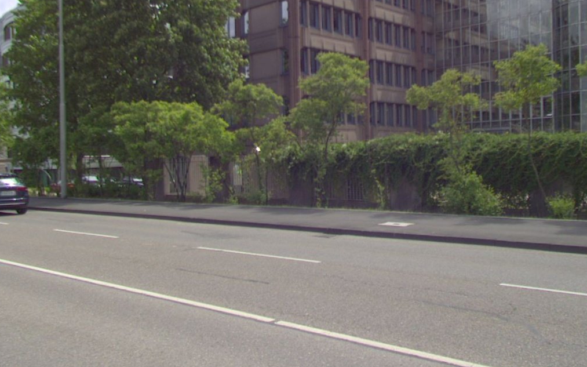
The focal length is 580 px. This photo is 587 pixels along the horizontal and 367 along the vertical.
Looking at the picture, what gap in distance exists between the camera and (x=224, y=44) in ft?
102

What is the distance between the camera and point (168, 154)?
81.9ft

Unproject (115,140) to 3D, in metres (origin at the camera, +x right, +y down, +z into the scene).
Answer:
(-8.39, -1.97, 27.36)

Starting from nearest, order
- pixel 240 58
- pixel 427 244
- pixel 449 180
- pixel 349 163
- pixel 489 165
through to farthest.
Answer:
pixel 427 244, pixel 489 165, pixel 449 180, pixel 349 163, pixel 240 58

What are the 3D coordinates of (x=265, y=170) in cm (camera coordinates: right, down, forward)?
(-121, -57, 2483)

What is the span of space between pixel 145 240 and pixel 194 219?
3.79 m

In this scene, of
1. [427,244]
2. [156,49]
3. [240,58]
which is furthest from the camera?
[240,58]

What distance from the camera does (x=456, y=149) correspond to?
1755 cm

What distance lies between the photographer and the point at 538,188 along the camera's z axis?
1632cm

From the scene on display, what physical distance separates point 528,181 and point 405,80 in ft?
101

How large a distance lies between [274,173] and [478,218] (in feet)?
36.0

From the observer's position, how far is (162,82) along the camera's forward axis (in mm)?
27218

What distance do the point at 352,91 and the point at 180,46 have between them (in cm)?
1272

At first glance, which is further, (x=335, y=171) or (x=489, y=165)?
(x=335, y=171)

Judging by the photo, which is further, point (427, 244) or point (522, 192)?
point (522, 192)

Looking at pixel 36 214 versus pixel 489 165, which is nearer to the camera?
pixel 489 165

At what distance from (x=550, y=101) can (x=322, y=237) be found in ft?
20.9

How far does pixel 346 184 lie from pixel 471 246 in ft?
32.7

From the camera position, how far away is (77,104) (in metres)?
34.3

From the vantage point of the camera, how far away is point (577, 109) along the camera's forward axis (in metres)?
39.8

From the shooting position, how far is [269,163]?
798 inches

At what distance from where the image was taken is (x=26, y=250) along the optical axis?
1145cm

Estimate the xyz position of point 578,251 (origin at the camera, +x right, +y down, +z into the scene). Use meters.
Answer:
(4.86, 1.12, 9.85)
